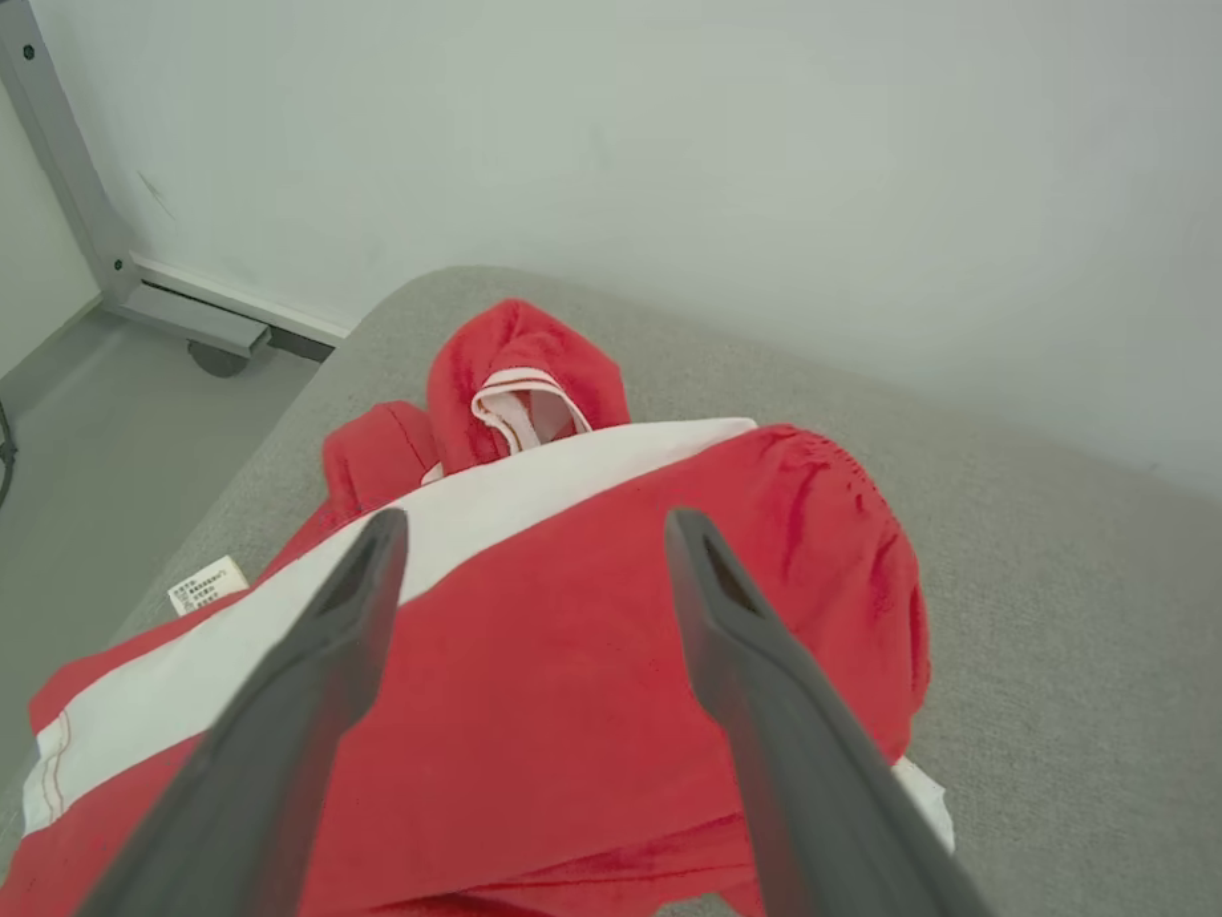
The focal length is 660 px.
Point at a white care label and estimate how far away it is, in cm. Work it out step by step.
Location: (215, 582)
Endpoints: (172, 604), (239, 570)
Size in the image = √((239 − 172)² + (604 − 570)²) = 75 px
True size ≈ 2.7 cm
Depth = focal length × true size ÷ size in the image = 660 × 2.7 ÷ 75 = 23.8 cm
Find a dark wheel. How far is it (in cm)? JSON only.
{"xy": [221, 363], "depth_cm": 75.5}
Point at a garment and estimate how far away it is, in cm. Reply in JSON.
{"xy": [534, 815], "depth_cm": 17.6}
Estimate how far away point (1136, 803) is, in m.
0.242
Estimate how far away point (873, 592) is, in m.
0.209
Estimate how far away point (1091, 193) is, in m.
0.405
